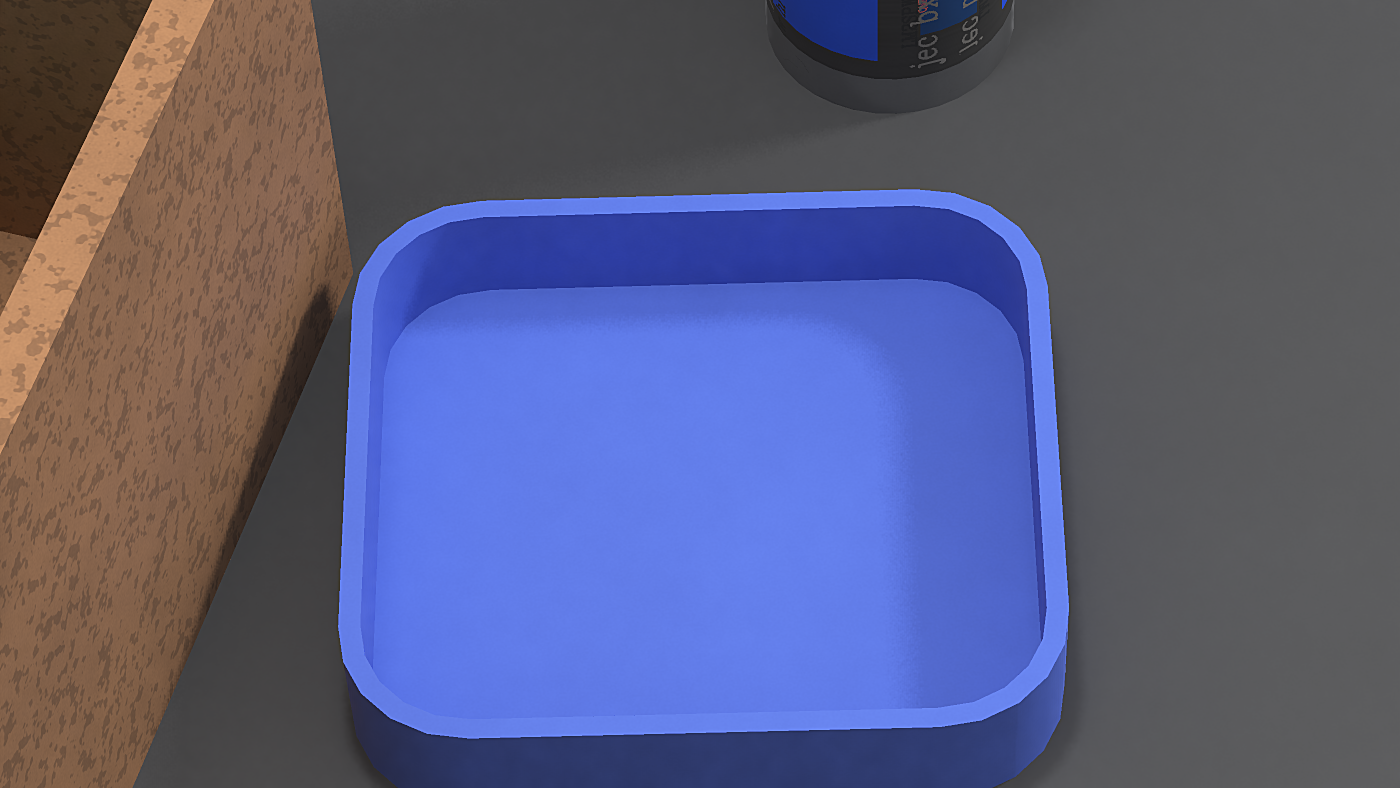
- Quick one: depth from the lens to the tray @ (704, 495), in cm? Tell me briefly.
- The depth at the tray @ (704, 495) is 119 cm.
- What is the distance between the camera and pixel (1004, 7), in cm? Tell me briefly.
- The depth of pixel (1004, 7) is 126 cm.
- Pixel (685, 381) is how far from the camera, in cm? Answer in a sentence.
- Relative to the camera, pixel (685, 381) sits at a depth of 121 cm.
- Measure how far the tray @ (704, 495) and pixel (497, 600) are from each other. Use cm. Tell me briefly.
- The distance from the tray @ (704, 495) to pixel (497, 600) is 6 cm.
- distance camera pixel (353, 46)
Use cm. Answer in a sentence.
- From where the picture was taken, pixel (353, 46) is about 128 cm away.
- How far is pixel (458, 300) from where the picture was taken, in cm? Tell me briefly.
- Pixel (458, 300) sits 123 cm from the camera.
